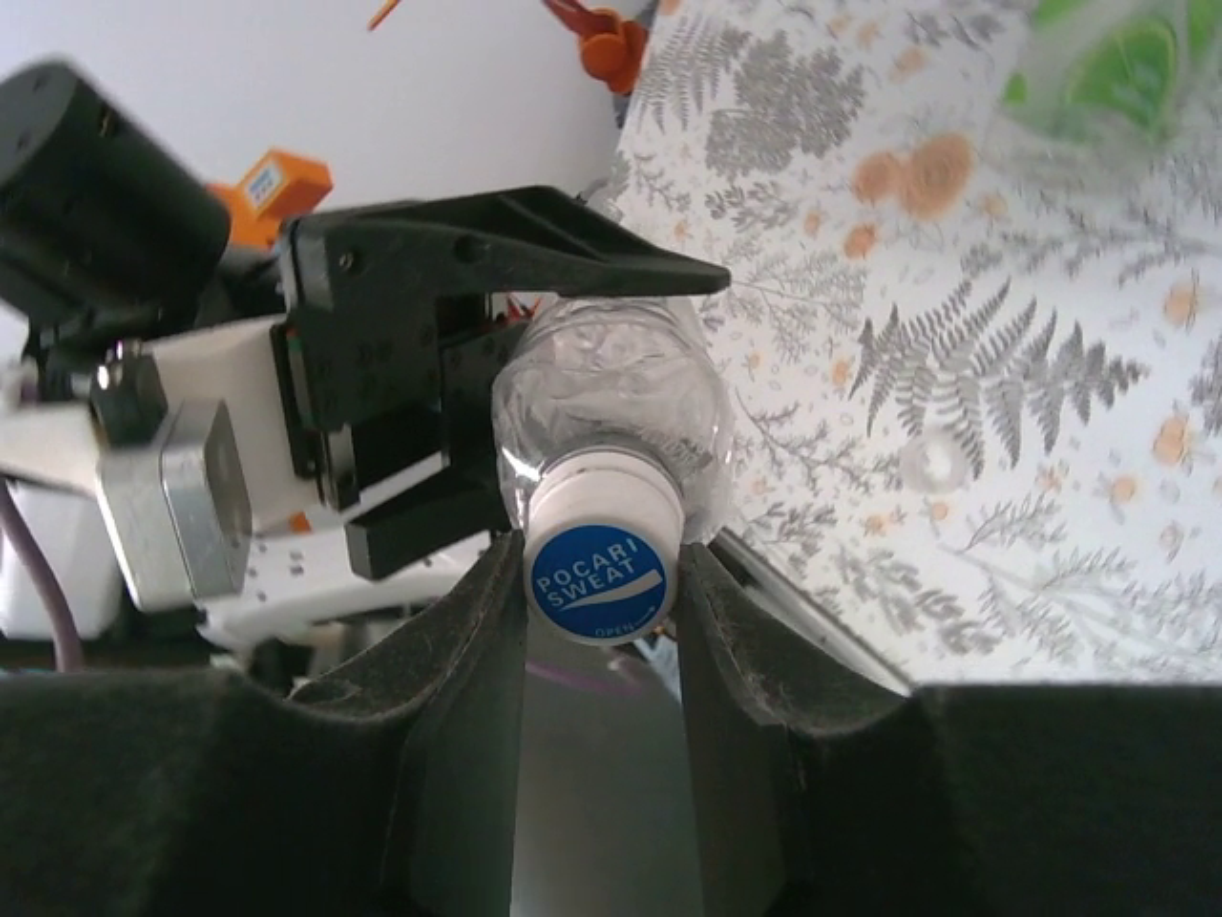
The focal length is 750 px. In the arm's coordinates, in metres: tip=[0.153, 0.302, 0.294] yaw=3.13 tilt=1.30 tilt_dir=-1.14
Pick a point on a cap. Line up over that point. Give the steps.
Cap: at (598, 553)
Where the gripper would land: (1197, 578)
Gap right in the image ~ 0.012 m (measured parallel to the ground, though from here the point appears left of the landing spot)
Gap up in the image ~ -0.001 m
Image right, in the arm's axes = (cos(yaw), sin(yaw)) = (cos(3.13), sin(3.13)) = (-1.000, 0.012)
Image up, in the arm's axes = (-sin(yaw), cos(yaw)) = (-0.012, -1.000)
Move = gap right * image right + gap up * image up = 0.012 * (-1.000, 0.012) + (-0.001) * (-0.012, -1.000) = (-0.012, 0.001) m
Target = tip + move = (0.153, 0.302) + (-0.012, 0.001) = (0.141, 0.303) m
Distance to move = sqrt((-0.012)**2 + 0.001**2) = 0.012 m
Already lined up (within 0.02 m)? 0.012 < 0.02, so yes
